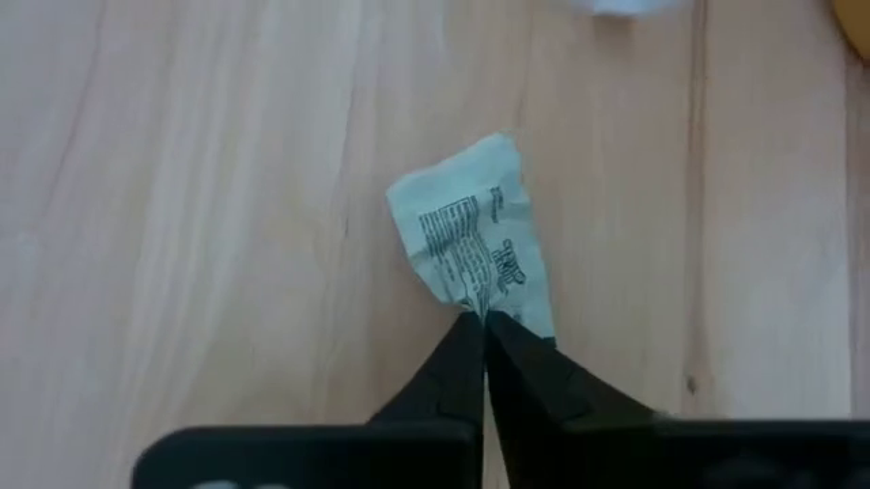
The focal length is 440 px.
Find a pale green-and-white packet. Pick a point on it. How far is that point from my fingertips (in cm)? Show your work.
Where the fingertips would meet: at (479, 326), depth ≈ 11.0 cm
Pale green-and-white packet: at (460, 204), depth ≈ 11.0 cm
Ahead = object depth - fingertip depth = 11.0 - 11.0 = 0.0 cm
Right of the fingertips ≈ -0.5 cm
Down from the fingertips ≈ -3.0 cm
Distance = √(ahead² + right² + down²) = √(0.0² + (-0.5)² + (-3.0)²) = 3.0 cm
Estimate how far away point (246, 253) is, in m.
0.112
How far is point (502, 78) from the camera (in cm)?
12.4
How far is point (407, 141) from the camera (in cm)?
11.9
